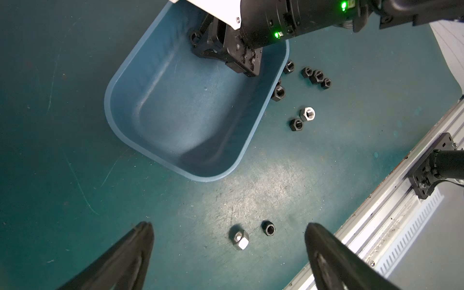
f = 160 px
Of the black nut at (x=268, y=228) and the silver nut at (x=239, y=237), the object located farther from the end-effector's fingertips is the black nut.
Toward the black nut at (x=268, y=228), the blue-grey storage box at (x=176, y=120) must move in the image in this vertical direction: down.
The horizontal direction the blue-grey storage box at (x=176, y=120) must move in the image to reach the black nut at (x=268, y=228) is right.
